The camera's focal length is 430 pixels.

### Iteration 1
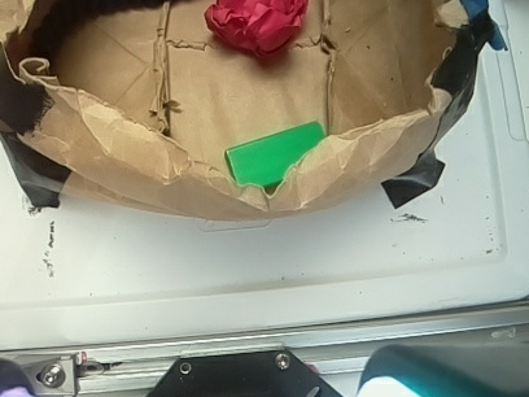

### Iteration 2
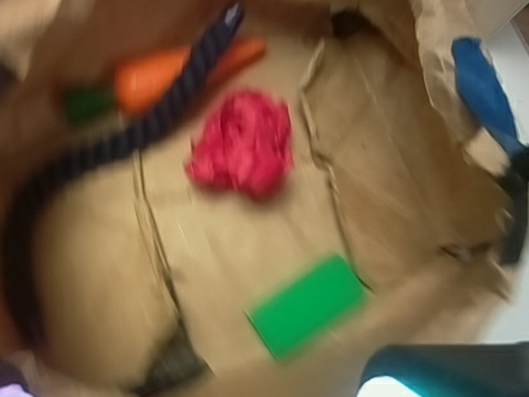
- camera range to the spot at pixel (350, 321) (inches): 9.3
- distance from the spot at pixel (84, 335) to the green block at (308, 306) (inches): 5.0
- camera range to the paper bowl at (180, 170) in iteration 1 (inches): 6.2
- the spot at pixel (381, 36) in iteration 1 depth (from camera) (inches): 12.2
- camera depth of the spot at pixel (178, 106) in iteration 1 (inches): 11.0
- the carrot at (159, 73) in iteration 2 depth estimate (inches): 9.7
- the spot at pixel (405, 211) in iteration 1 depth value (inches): 11.6
